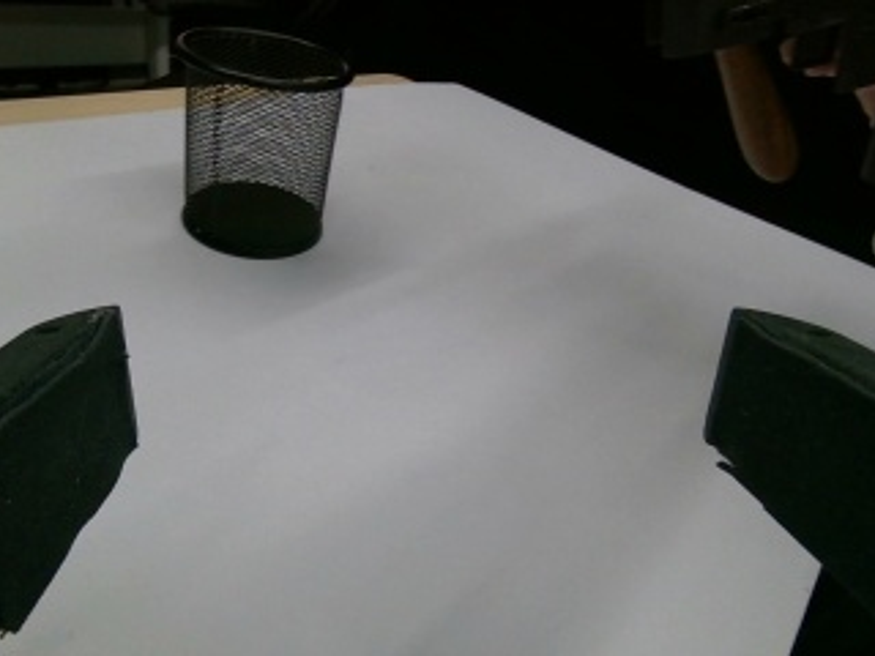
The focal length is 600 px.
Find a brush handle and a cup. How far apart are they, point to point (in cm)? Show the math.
Brush handle: at (756, 116), depth: about 25.6 cm
Cup: at (261, 146), depth: about 29.3 cm
Gap across the image: about 22.2 cm
Depth gap = 29.3 - 25.6 = 3.7 cm
Distance = sqrt(gap across the image^2 + depth gap^2) = sqrt(22.2^2 + 3.7^2) = 22.5 cm
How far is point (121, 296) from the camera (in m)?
0.285
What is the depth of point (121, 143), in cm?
41.2
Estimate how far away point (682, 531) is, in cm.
24.1
